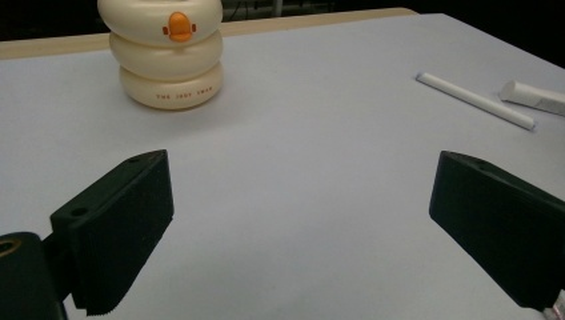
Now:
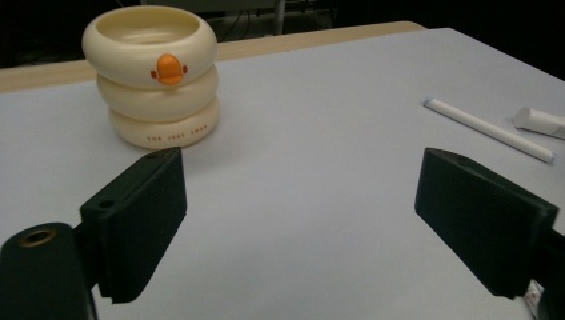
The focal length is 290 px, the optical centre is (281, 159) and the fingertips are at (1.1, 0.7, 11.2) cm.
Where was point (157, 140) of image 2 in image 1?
[166, 98]
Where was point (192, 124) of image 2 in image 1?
[199, 85]
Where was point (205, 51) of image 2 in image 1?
[213, 12]
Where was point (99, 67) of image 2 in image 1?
[113, 24]
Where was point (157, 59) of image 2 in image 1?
[169, 16]
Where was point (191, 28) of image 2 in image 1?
out of view
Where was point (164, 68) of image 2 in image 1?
[175, 25]
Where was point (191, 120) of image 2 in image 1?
[197, 81]
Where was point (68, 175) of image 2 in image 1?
[81, 129]
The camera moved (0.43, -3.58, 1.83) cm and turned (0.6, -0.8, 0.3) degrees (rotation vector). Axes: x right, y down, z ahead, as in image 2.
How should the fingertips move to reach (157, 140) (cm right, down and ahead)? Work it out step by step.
Match in image 1: (166, 98)
Lens distortion: small
Without the rotation = (166, 98) rotated by (-0.6, 0.8, -0.3) degrees = (171, 102)
Shift in y = 102 - 140 = -38 px
Pixels from centre = 102 - 159 = -57 px
Depth = (focal length · move down - pixels from centre · move ahead) / shift = (290 · (-3.58) - (-57) · 1.83) / (-38) = (-1038.2 - (-104.31)) / (-38) = -933.89 / (-38) = 24.6 cm
Right of the camera = (x - centre x) · depth / focal length = (157 - 281) · 24.6 / 290 = -10.5 cm
Down from the camera = (y - centre y) · depth / focal length = (140 - 159) · 24.6 / 290 = -1.6 cm
Offset = (right, down, depth) - fingertips = (-10.5, -1.6, 24.6) - (1.1, 0.7, 11.2) = (-11.6, -2.3, 13.4) cm
Between the fingers? no
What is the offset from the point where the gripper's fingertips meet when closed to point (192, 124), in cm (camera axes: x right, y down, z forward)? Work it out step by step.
Match in image 1: (199, 85)
Lens distortion: small
Without the rotation = (199, 85) rotated by (-0.6, 0.8, -0.3) degrees = (203, 89)
Shift in y = 89 - 124 = -35 px
Pixels from centre = 89 - 159 = -70 px
Depth = (focal length · move down - pixels from centre · move ahead) / shift = (290 · (-3.58) - (-70) · 1.83) / (-35) = (-1038.2 - (-128.1)) / (-35) = -910.1 / (-35) = 26.0 cm
Right of the camera = (x - centre x) · depth / focal length = (192 - 281) · 26.0 / 290 = -8.0 cm
Down from the camera = (y - centre y) · depth / focal length = (124 - 159) · 26.0 / 290 = -3.1 cm
Offset = (right, down, depth) - fingertips = (-8.0, -3.1, 26.0) - (1.1, 0.7, 11.2) = (-9.1, -3.8, 14.8) cm
Between the fingers? no
